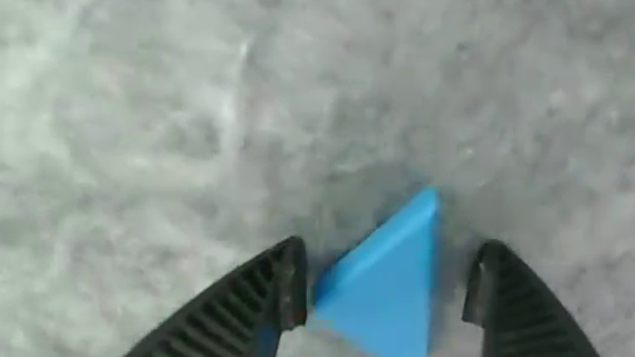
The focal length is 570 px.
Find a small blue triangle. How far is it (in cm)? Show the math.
Location: (374, 294)
Edge pixels: (322, 278), (432, 288)
Apparent span = √((432 − 322)² + (288 − 278)²) = 110 px
Real span ≈ 2.3 cm
Depth = focal length × real span ÷ apparent span = 570 × 2.3 ÷ 110 = 11.9 cm
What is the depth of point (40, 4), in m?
0.099
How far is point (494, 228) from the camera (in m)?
0.116
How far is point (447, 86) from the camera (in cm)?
10.3
